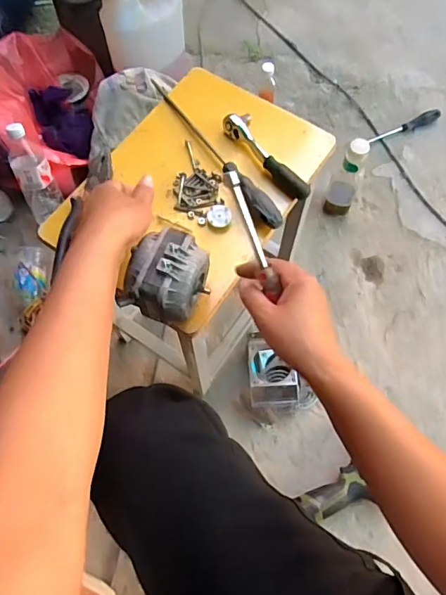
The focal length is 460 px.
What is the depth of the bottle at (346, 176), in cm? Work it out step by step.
Edges: (362, 138), (332, 215)
Actual size parallel to the image plane ≈ 17.6 cm
Apparent size = sqrt((362 - 332)^2 + (215 - 138)^2) = 83 px
Depth = focal length * actual size / apparent size = 460 * 17.6 / 83 = 97.5 cm
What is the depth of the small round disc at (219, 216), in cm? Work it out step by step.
Edges: (206, 216), (231, 216)
Actual size parallel to the image plane ≈ 3.1 cm
Apparent size = 231 - 206 = 25 px
Depth = focal length * actual size / apparent size = 460 * 3.1 / 25 = 57.0 cm
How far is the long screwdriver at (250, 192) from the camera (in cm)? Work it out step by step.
Edges: (164, 88), (267, 225)
Actual size parallel to the image plane ≈ 21.9 cm
Apparent size = sqrt((267 - 164)^2 + (225 - 88)^2) = 171 px
Depth = focal length * actual size / apparent size = 460 * 21.9 / 171 = 58.9 cm
